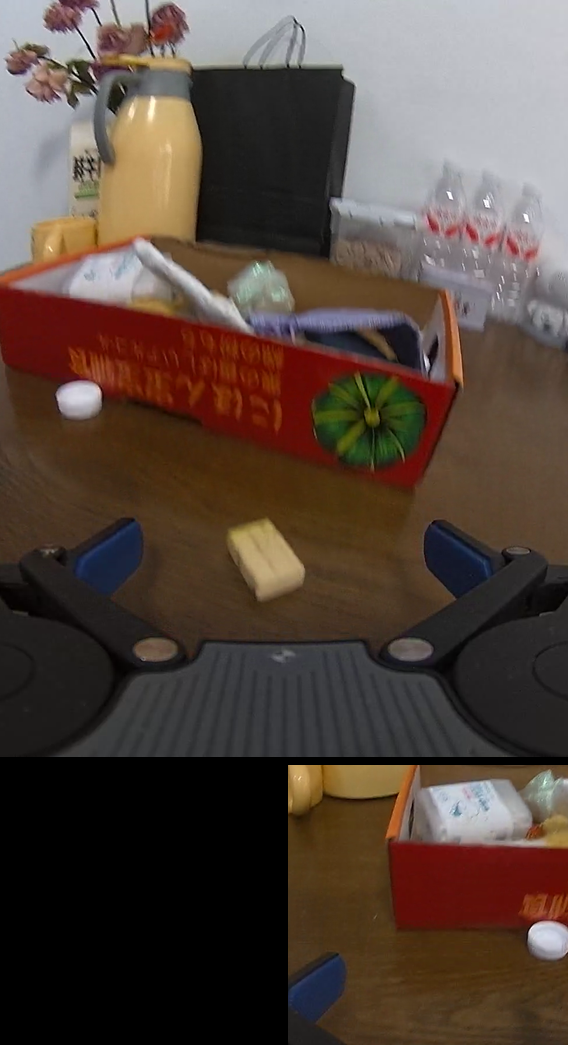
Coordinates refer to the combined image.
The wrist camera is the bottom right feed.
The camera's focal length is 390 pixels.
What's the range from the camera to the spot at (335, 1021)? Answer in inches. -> It's roughly 8.3 inches from the lens.
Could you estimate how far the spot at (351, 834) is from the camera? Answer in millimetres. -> 406 millimetres.
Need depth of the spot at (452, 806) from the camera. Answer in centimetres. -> That's 30.2 centimetres.
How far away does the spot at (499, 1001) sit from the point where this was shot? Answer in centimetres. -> Around 22.3 centimetres.
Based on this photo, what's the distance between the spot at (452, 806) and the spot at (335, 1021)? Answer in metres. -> It comes to 0.187 metres.
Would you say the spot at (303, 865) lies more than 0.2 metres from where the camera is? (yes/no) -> yes
